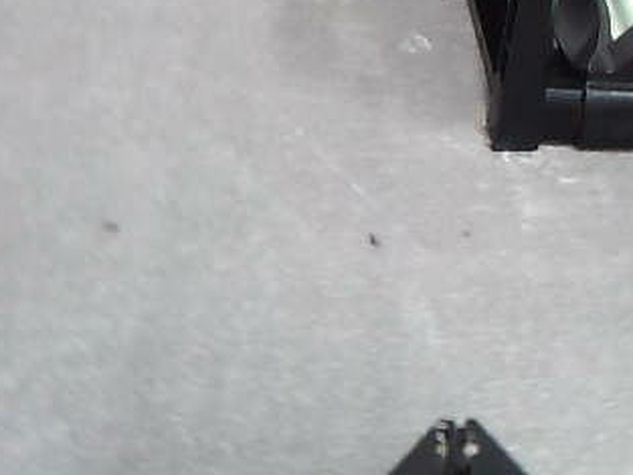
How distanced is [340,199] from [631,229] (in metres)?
0.092

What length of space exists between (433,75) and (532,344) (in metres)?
0.130

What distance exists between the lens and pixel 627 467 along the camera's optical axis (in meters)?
0.215

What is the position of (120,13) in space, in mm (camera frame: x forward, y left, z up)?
(357, 71, 83)

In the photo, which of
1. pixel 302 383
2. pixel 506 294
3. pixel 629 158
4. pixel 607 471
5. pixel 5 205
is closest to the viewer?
pixel 607 471

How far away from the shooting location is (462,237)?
0.274 meters

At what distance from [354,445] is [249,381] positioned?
0.107ft

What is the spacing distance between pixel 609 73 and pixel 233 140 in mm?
127

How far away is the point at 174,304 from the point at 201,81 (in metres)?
0.103

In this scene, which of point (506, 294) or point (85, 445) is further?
point (506, 294)

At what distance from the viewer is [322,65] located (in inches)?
13.33

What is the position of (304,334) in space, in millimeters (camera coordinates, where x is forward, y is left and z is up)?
(246, 3, -26)

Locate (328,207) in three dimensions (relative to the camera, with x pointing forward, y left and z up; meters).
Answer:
(0.283, -0.004, 0.009)

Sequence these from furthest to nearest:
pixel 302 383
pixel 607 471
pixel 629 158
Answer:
pixel 629 158
pixel 302 383
pixel 607 471

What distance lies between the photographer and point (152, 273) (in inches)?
10.28

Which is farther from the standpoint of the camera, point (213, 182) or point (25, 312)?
point (213, 182)

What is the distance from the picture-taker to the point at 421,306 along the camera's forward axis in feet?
0.831

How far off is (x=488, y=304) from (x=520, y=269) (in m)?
0.018

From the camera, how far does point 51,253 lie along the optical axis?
10.48 inches

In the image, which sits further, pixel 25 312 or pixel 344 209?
pixel 344 209

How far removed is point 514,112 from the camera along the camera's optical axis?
0.301 meters

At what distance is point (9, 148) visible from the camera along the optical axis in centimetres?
29.8

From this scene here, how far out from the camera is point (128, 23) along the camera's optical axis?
1.158ft
